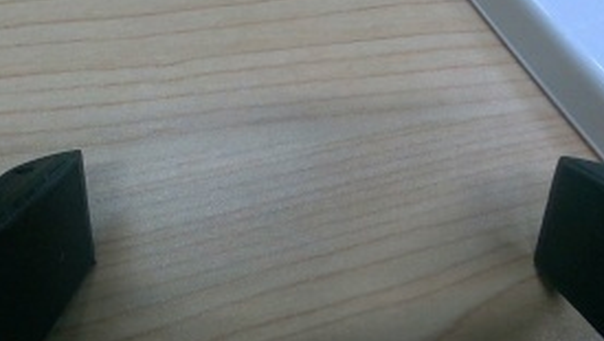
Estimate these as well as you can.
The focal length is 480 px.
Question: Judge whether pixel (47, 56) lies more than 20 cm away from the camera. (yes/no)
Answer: No.

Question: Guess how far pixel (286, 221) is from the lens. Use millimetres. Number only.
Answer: 104

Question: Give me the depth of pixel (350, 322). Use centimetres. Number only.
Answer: 9.7

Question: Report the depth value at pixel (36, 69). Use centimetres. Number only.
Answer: 11.5

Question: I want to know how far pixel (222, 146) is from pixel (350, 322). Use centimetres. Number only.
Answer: 4.7

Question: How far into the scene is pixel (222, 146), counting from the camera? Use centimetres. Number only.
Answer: 11.0

